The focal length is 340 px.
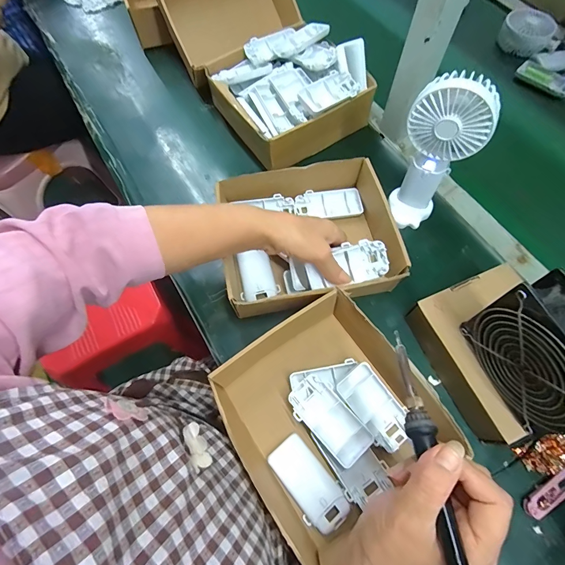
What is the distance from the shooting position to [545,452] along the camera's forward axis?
1.201 feet

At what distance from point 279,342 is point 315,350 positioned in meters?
0.047

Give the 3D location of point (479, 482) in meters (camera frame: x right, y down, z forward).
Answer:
(0.128, 0.130, 0.218)

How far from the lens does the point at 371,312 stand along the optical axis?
437mm

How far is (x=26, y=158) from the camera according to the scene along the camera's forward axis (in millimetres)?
921

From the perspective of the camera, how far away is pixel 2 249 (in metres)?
0.281

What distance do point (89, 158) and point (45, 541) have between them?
1.121 meters

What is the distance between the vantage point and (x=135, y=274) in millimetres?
341

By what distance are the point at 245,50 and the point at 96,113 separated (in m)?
0.297

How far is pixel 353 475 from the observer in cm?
35.9

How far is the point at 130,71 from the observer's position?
0.639m

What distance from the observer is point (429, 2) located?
1.224ft

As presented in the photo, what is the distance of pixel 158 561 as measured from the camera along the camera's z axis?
21.6 centimetres

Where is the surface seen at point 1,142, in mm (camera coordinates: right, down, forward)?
(-815, -407, 973)

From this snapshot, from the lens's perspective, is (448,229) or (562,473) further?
(448,229)

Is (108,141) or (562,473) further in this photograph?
(108,141)

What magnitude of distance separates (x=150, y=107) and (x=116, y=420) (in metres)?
0.568

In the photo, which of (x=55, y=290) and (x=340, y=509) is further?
(x=340, y=509)

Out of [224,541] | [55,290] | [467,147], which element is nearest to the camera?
[224,541]

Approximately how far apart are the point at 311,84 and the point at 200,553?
55.6 cm

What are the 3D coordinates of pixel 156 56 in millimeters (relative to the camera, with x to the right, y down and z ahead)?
(-249, -448, 664)

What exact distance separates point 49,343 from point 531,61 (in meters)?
0.879

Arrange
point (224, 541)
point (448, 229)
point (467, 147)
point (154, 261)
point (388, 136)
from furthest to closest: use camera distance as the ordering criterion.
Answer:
point (388, 136)
point (448, 229)
point (467, 147)
point (154, 261)
point (224, 541)
